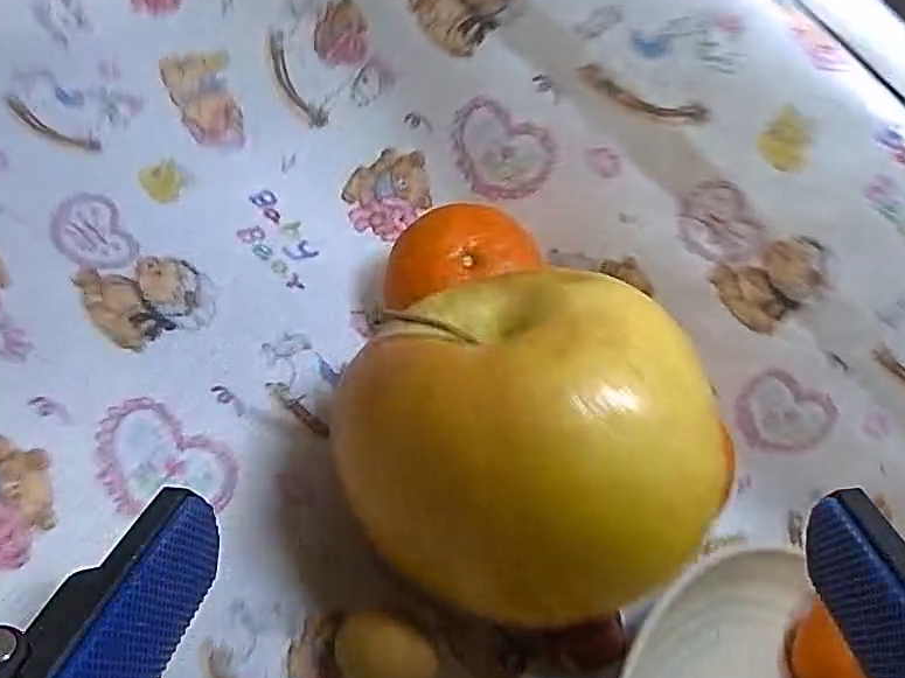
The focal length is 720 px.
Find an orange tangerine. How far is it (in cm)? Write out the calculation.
Location: (459, 256)
Endpoints: (383, 271), (523, 227)
Apparent size = sqrt((523 - 383)**2 + (271 - 227)**2) = 147 px
Physical size ~ 4.5 cm
Distance = focal length * physical size / apparent size = 720 * 4.5 / 147 = 22.0 cm
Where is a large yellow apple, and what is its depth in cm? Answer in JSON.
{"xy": [528, 444], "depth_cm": 12.8}
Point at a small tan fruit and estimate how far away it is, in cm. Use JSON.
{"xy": [385, 655], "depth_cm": 13.8}
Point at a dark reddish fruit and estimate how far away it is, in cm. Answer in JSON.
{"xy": [596, 637], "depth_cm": 17.1}
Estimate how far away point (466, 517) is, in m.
0.129
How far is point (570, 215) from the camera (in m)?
0.232
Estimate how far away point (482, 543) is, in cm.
13.0
